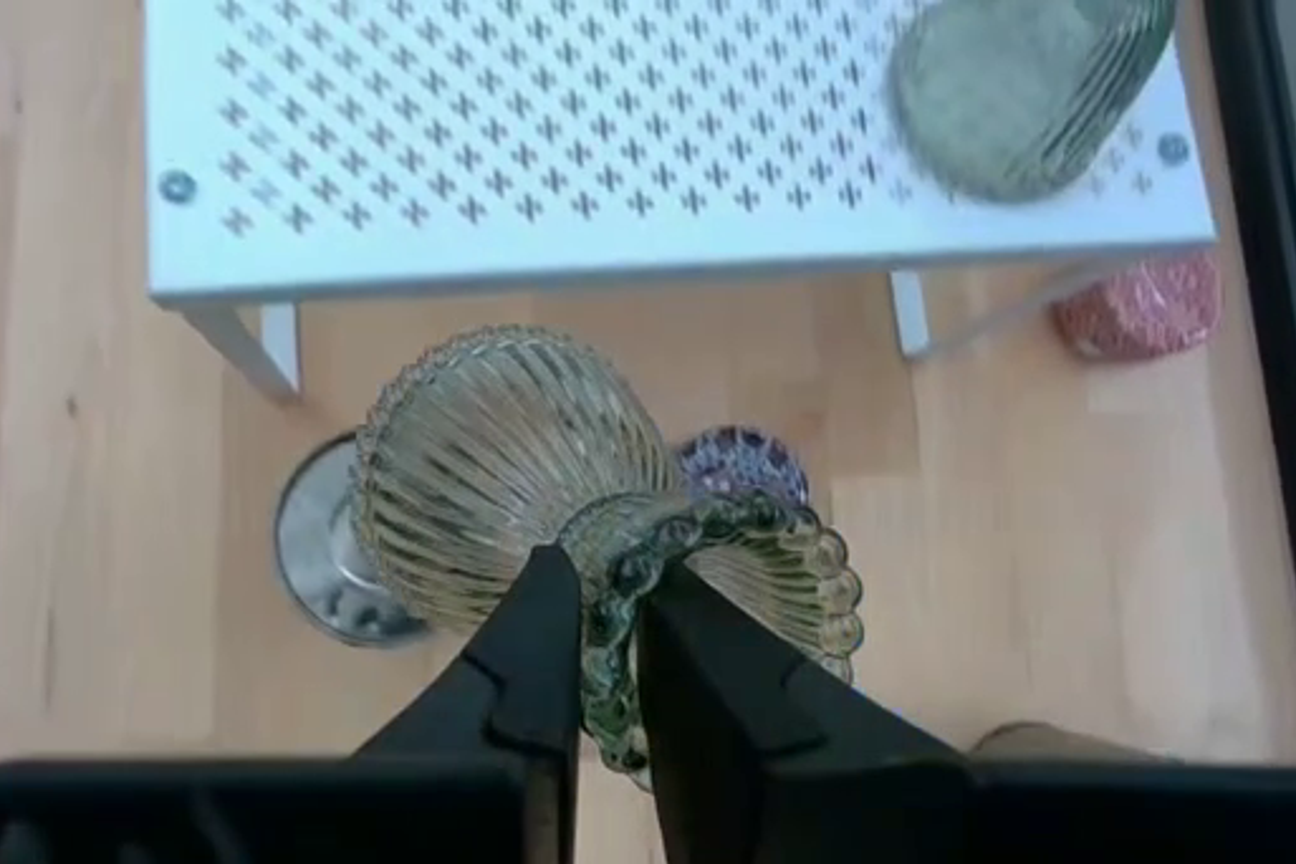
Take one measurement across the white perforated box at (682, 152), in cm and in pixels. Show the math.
Actual span ≈ 31.7 cm
Edge pixels: (147, 152), (1196, 152)
Apparent span = 1196 − 147 = 1049 px
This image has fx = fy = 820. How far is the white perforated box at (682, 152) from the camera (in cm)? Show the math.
Depth = focal length × actual span ÷ apparent span = 820 × 31.7 ÷ 1049 = 24.8 cm
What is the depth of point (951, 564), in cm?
39.0
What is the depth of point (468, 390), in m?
0.141
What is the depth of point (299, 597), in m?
0.274
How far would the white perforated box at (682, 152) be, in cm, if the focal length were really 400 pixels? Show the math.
Depth = focal length × actual span ÷ apparent span = 400 × 31.7 ÷ 1049 = 12.1 cm
